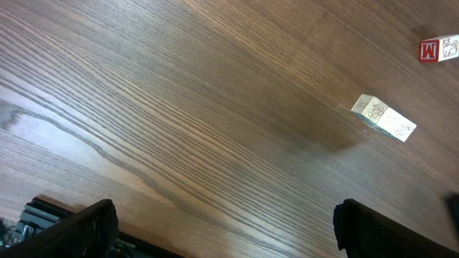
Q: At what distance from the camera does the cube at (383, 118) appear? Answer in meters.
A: 0.337 m
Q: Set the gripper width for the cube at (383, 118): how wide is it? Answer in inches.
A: 1.4 in
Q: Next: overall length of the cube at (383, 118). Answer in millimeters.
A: 94 mm
